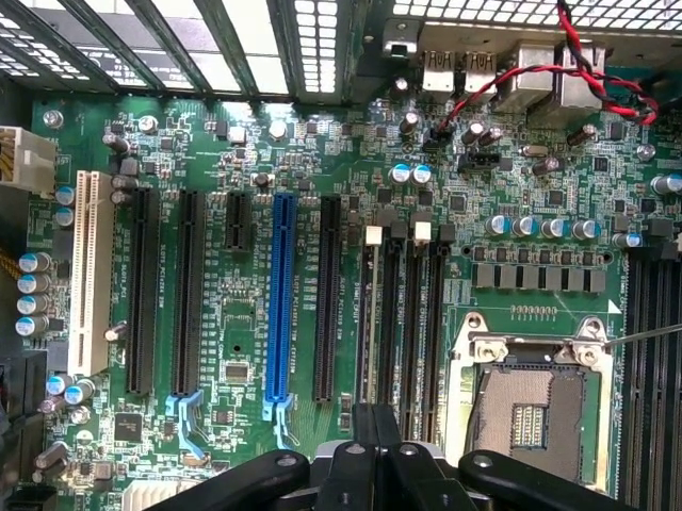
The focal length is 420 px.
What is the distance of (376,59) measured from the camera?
180 mm

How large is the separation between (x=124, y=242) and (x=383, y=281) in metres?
0.118

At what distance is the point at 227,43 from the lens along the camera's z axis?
141mm

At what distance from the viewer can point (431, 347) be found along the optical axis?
7.47 inches

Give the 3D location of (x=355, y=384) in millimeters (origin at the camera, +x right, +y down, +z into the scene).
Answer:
(7, 57, 191)

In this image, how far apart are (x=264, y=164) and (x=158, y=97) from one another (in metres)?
0.057

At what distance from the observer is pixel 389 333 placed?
191 millimetres

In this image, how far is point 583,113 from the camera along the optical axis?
0.171 meters

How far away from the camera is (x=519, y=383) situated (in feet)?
0.630

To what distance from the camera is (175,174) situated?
0.189 meters

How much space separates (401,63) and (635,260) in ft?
0.456

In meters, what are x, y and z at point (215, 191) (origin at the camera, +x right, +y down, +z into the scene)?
(-0.056, -0.032, 0.190)

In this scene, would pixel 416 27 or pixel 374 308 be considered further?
pixel 374 308

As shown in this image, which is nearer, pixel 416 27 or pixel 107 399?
pixel 416 27

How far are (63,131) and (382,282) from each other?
15.9 centimetres

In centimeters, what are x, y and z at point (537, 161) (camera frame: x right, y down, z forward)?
(9.2, -4.6, 19.4)

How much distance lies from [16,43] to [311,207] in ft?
0.402

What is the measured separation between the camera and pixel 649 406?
0.638ft

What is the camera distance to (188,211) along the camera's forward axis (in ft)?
0.592

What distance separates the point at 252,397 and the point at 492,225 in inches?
5.24
